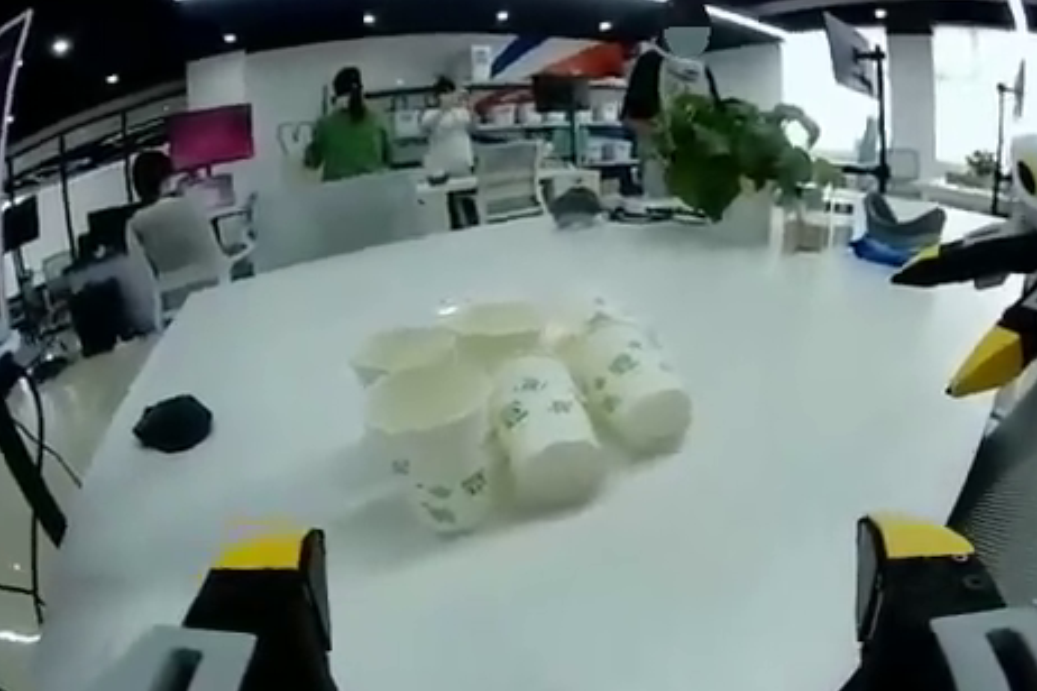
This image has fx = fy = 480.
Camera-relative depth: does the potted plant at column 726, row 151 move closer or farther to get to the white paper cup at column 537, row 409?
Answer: closer
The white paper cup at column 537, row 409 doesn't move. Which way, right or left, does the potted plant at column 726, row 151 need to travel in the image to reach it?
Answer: left
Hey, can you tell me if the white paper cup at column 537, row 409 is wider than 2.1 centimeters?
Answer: yes
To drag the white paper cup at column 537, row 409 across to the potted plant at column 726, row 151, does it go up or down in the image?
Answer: up
